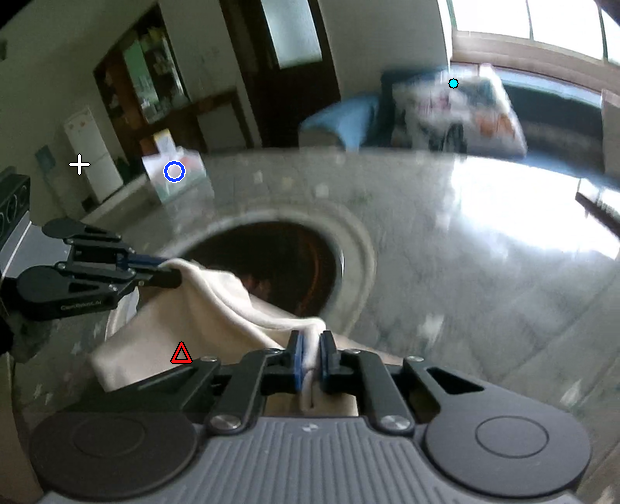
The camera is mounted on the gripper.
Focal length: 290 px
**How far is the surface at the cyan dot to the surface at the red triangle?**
about 158.5cm

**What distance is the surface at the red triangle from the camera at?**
about 18.6cm

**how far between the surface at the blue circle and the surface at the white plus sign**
about 401.7cm

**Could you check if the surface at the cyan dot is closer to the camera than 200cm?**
yes

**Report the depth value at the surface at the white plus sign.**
about 289.6cm

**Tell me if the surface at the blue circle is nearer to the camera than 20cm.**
no

